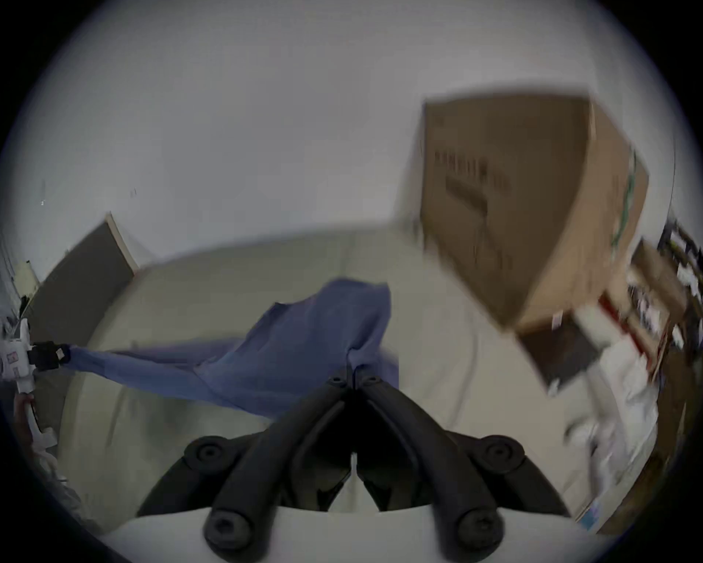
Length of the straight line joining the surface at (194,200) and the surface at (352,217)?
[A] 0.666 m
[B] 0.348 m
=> A
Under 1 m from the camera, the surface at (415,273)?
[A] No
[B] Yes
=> B
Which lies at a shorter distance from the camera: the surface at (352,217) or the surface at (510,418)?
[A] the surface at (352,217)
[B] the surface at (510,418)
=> B
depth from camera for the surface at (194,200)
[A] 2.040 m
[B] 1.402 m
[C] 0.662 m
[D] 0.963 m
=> C
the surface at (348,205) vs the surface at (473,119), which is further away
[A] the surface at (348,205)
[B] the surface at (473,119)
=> A
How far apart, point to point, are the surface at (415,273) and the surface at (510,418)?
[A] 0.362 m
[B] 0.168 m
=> A
